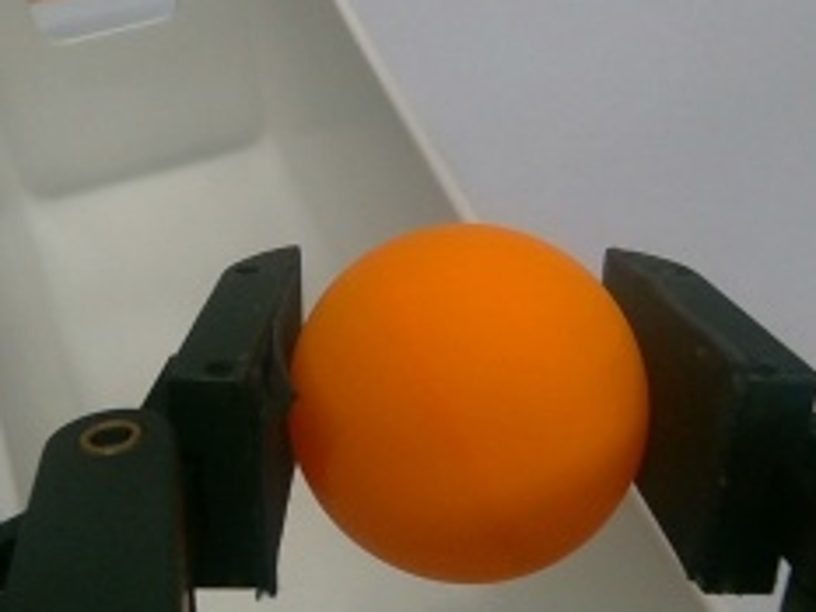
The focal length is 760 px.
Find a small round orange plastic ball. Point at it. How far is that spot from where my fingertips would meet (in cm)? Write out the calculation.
Where the fingertips would meet: at (442, 314), depth ≈ 11.2 cm
Small round orange plastic ball: at (471, 424), depth ≈ 7.9 cm
Forward = object depth - fingertip depth = 7.9 - 11.2 = -3.3 cm
Right of the fingertips ≈ 0.0 cm
Down from the fingertips ≈ 1.1 cm
Total distance = √(forward² + right² + down²) = √((-3.3)² + 0.0² + 1.1²) = 3.5 cm
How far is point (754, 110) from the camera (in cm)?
31.0
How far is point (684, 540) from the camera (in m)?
0.083
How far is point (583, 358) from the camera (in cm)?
8.3
